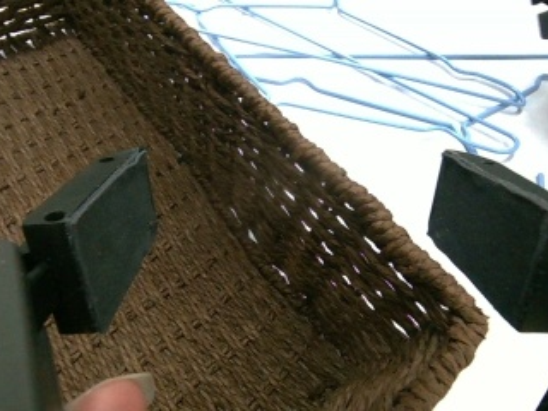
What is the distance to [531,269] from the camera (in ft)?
0.248

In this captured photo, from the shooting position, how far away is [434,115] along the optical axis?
346mm

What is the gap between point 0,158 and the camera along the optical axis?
256 mm

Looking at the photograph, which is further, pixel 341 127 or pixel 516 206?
pixel 341 127

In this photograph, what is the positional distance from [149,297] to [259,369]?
76 millimetres

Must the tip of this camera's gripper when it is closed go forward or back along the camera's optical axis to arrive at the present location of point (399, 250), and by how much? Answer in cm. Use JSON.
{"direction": "forward", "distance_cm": 2.0}

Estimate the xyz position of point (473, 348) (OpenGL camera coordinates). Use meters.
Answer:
(0.060, -0.043, -0.111)

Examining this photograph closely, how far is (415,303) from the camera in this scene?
13.5cm

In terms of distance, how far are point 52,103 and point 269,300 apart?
0.228m

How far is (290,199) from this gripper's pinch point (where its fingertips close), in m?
0.064

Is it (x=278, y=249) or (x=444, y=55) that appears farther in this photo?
(x=444, y=55)

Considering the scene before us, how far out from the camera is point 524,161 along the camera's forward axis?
330mm

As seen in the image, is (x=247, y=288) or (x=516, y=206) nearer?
(x=516, y=206)

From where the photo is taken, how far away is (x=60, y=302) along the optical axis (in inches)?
2.83

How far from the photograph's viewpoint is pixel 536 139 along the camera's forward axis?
13.69 inches

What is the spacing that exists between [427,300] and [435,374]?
0.027 metres

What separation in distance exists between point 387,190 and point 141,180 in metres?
0.232

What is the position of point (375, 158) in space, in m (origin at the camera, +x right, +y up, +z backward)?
(0.084, 0.039, -0.308)

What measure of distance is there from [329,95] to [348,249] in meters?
0.225

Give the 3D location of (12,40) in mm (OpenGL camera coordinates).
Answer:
(-219, 139, -308)

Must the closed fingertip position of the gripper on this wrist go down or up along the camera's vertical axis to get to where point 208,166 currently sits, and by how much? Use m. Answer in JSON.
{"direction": "up", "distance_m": 0.020}

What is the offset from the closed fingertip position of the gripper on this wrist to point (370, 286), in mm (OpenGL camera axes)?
(36, -38, -46)

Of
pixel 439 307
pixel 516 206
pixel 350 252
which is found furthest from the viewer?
pixel 350 252

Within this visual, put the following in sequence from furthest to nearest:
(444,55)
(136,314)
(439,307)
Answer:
(444,55), (136,314), (439,307)

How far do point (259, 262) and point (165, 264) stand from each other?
0.192 feet

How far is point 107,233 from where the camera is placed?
79 mm

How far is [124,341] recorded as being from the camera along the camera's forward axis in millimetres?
204
